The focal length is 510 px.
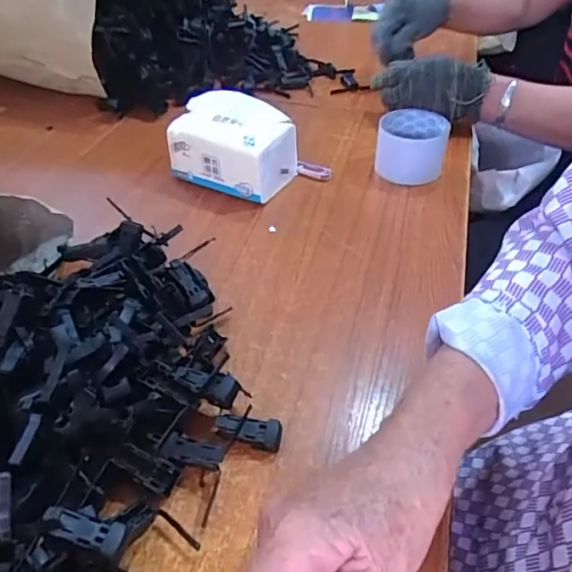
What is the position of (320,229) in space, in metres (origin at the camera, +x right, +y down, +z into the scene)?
(0.038, -0.062, 0.568)

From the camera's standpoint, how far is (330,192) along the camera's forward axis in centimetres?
62.5

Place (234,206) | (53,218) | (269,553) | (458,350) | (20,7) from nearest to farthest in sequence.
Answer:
(269,553)
(458,350)
(53,218)
(234,206)
(20,7)

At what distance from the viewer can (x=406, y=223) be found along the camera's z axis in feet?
1.884

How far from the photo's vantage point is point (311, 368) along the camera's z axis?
0.432 meters

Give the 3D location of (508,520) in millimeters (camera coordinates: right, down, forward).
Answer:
(161, 170, 371)

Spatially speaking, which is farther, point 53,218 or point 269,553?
point 53,218

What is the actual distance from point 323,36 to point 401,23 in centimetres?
35.6

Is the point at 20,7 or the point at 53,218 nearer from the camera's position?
the point at 53,218

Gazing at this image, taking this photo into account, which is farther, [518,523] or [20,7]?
[20,7]

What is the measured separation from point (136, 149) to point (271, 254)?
0.333 m

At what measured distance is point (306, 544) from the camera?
21.7 centimetres

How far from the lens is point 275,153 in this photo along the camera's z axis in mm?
582

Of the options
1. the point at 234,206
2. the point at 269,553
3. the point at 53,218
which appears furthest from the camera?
the point at 234,206

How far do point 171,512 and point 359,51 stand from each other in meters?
1.039

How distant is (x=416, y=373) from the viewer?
42.8cm

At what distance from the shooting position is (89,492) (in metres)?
0.334

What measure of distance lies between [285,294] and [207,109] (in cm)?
25.5

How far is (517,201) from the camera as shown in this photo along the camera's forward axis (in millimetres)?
777

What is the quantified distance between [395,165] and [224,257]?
0.246m

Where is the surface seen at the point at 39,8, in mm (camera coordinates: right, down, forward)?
(-332, -373, 690)

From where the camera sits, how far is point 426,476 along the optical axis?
9.36 inches

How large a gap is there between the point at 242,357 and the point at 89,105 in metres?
0.551
